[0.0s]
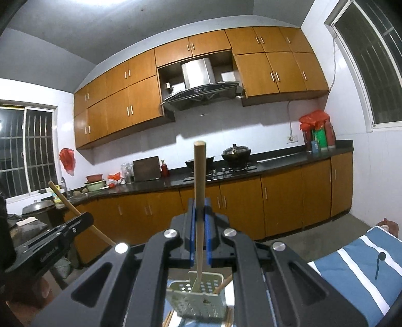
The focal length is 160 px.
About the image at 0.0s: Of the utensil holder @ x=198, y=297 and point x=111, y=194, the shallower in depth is the utensil holder @ x=198, y=297.
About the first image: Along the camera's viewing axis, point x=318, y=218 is 1.27 meters out.
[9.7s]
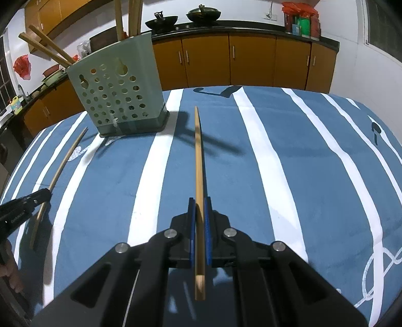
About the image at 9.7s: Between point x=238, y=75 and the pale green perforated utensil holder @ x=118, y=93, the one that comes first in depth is the pale green perforated utensil holder @ x=118, y=93.
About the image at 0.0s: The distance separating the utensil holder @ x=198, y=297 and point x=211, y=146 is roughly 1.79 meters.
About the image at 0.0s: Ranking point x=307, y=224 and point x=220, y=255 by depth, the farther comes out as point x=307, y=224.
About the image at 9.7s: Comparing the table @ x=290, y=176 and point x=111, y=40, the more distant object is point x=111, y=40.
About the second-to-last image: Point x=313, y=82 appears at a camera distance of 1.32 meters.
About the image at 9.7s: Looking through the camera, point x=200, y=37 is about 0.96 meters away.
